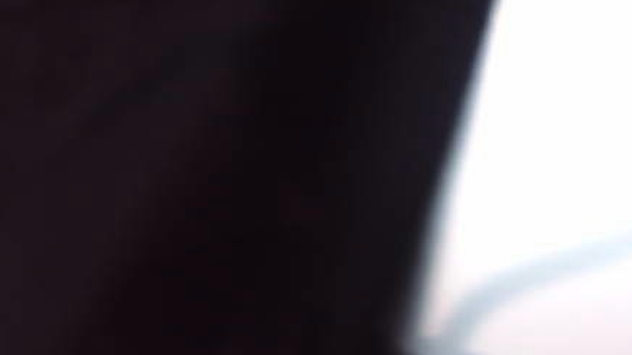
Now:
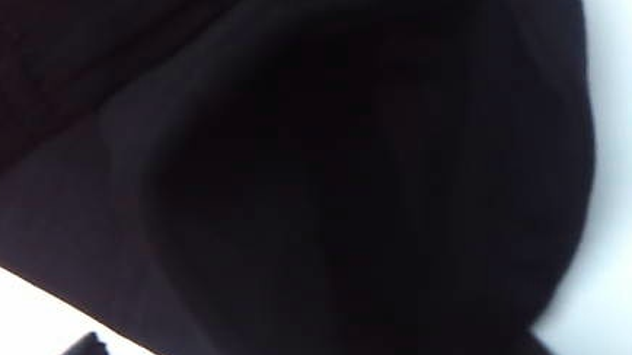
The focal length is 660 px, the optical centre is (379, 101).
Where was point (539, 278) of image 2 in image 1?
moved
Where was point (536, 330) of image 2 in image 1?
moved
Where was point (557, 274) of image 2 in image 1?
moved
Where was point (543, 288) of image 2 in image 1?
moved
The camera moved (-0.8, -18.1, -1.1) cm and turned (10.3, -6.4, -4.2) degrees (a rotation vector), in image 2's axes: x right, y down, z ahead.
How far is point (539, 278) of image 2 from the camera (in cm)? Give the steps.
Same point in image 1: it moved, so can't triangulate
Estimated depth ≈ 10.2 cm
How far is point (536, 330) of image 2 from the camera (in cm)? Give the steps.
Same point in image 1: it moved, so can't triangulate
Estimated depth ≈ 10.2 cm
